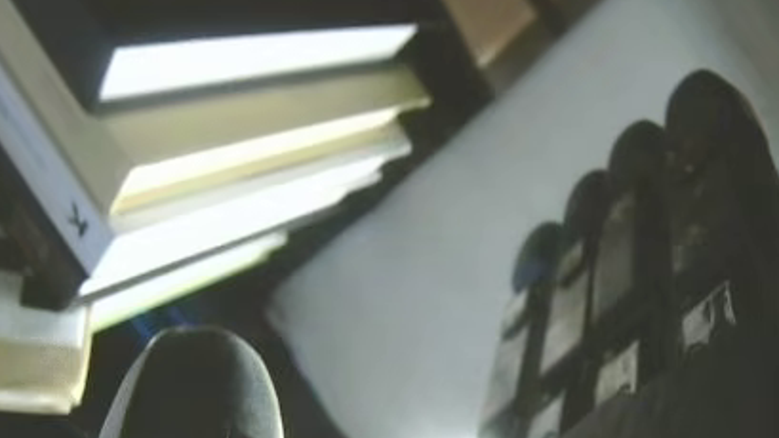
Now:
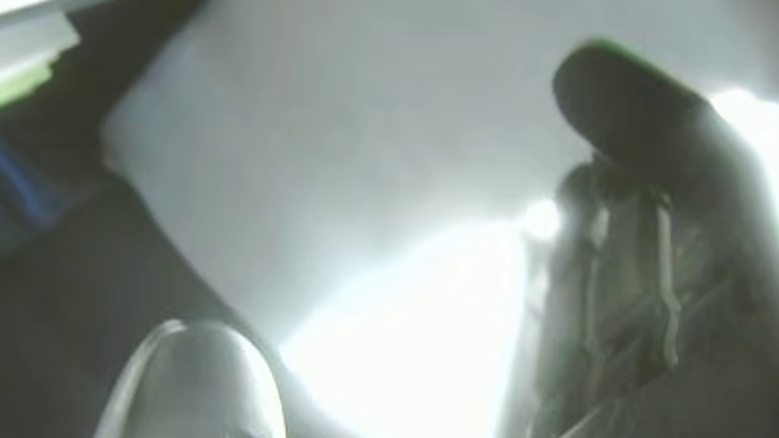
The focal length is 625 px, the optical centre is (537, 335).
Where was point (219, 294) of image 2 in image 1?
[349, 434]
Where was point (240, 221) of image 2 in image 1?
[380, 373]
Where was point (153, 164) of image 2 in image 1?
[312, 326]
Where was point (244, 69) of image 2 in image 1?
[404, 257]
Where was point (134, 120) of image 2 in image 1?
[304, 292]
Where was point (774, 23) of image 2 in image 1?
out of view
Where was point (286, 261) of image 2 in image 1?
[414, 407]
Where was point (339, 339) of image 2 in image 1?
out of view
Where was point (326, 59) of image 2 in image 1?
[472, 252]
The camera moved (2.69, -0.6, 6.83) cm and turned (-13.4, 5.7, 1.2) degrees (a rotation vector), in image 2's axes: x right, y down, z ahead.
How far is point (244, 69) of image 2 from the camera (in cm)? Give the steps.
Match in image 1: (404, 257)
Lens distortion: small
Without the rotation = (404, 257) rotated by (13.4, -5.7, -1.2) degrees = (324, 100)
Parallax in x = 324 − 244 = 80 px
Pixels from centre = 324 − 537 = -213 px
Depth = (focal length × move right − pixels from centre × move ahead) ÷ parallax = (625 × 2.69 − (-213) × 6.83) ÷ 80 = (1681.25 − (-1454.79)) ÷ 80 = 3136.04 ÷ 80 = 39.2 cm
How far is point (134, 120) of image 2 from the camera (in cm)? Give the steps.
Match in image 1: (304, 292)
Lens distortion: small
Without the rotation = (304, 292) rotated by (13.4, -5.7, -1.2) degrees = (215, 140)
Parallax in x = 215 − 134 = 81 px
Pixels from centre = 215 − 537 = -322 px
Depth = (focal length × move right − pixels from centre × move ahead) ÷ parallax = (625 × 2.69 − (-322) × 6.83) ÷ 81 = (1681.25 − (-2199.26)) ÷ 81 = 3880.51 ÷ 81 = 47.9 cm
